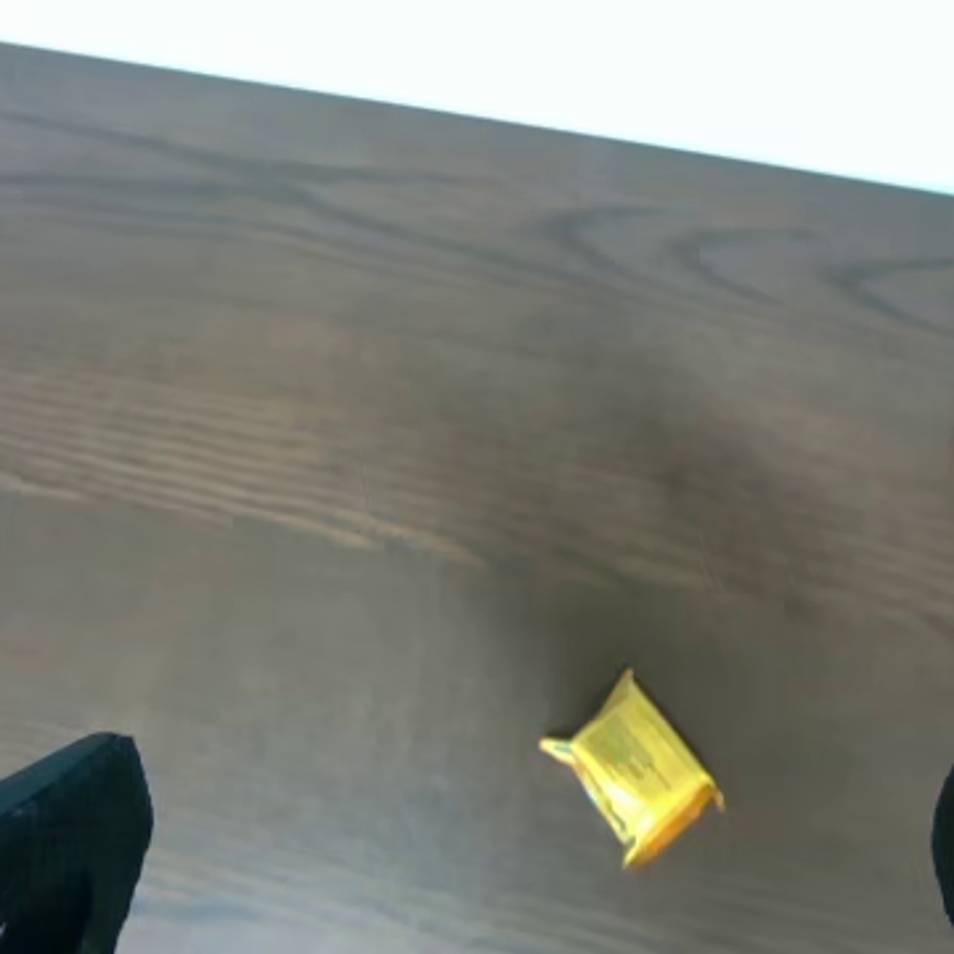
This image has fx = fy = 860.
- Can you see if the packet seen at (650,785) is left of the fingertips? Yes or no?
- no
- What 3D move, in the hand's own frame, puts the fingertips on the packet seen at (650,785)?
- right 5.2 centimetres, then down 22.6 centimetres, then forward 21.9 centimetres
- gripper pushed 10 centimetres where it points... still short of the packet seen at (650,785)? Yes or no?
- yes
